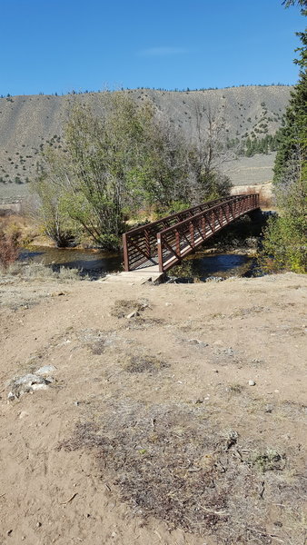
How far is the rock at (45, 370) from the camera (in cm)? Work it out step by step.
Endpoints: (34, 373), (55, 367)
True size: about 29.6 cm
Size in pixels = sqrt((55 - 34)^2 + (373 - 367)^2) = 22 px
Focal length: about 360 px
Distance = focal length * true size / size in pixels = 360 * 29.6 / 22 = 484.4 cm
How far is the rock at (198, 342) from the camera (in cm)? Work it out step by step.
Endpoints: (188, 340), (208, 344)
True size: about 32.3 cm
Size in pixels = sqrt((208 - 188)^2 + (344 - 340)^2) = 20 px
Distance = focal length * true size / size in pixels = 360 * 32.3 / 20 = 581.4 cm
